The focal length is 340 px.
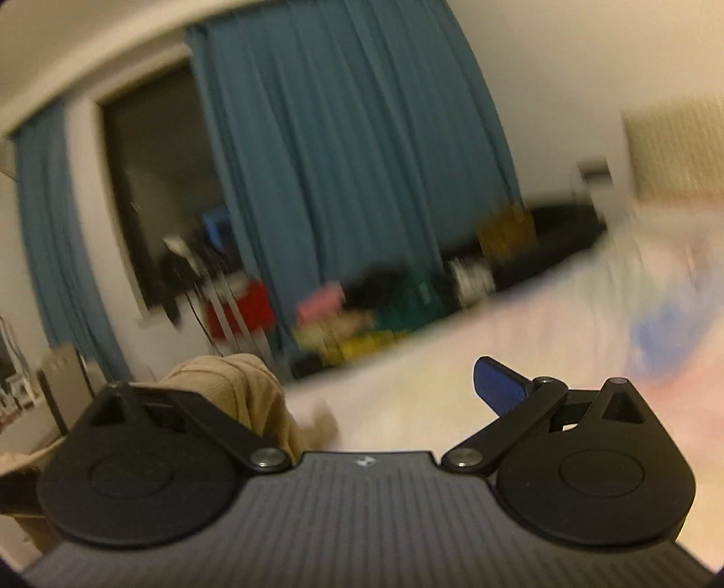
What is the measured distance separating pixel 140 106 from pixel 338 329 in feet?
6.41

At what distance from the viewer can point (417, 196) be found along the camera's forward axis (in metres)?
1.84

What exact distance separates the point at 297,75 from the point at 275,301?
4.107ft

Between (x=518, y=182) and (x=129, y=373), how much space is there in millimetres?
2833

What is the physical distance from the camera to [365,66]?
5.652 ft

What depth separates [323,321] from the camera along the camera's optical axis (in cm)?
147.1

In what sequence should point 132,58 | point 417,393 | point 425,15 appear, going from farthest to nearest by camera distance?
1. point 425,15
2. point 132,58
3. point 417,393

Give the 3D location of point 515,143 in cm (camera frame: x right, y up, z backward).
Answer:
(97.2, 92.7, -193.8)

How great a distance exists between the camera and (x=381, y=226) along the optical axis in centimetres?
178.6

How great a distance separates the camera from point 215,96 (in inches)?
59.18

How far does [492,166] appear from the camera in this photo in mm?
2013

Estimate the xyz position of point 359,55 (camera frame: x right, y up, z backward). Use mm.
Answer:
(-58, 1388, -1706)

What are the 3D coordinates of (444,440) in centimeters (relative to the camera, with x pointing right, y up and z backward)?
(11.3, -23.6, -45.7)

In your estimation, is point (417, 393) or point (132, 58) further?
point (132, 58)

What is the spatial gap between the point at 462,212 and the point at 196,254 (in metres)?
1.49

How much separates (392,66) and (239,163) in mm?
1115

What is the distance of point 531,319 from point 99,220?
229.7 centimetres

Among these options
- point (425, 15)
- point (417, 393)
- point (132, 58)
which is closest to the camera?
point (417, 393)

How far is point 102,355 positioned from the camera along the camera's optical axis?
1.59 m

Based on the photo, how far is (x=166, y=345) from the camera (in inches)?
68.44

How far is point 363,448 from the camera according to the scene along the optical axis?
1.598 feet
